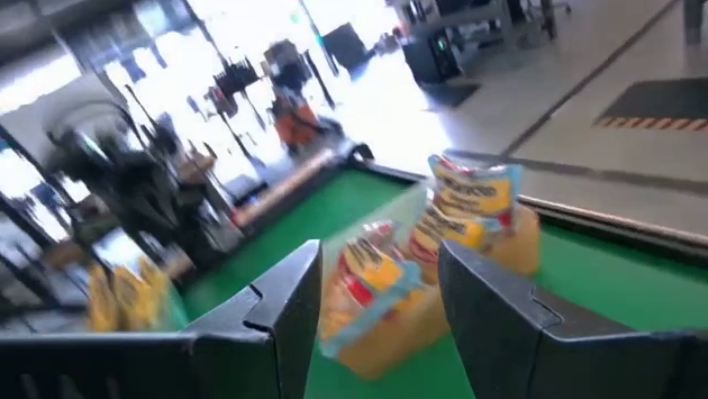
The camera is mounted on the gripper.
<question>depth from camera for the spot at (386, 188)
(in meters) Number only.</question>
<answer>0.785</answer>
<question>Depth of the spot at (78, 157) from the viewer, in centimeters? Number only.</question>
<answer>48.5</answer>
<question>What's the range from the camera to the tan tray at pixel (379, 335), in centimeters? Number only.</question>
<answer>37.6</answer>
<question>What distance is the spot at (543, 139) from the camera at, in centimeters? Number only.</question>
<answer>230.5</answer>
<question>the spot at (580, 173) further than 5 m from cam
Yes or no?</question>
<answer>No</answer>
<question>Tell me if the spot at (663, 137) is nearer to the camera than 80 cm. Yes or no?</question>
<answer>No</answer>
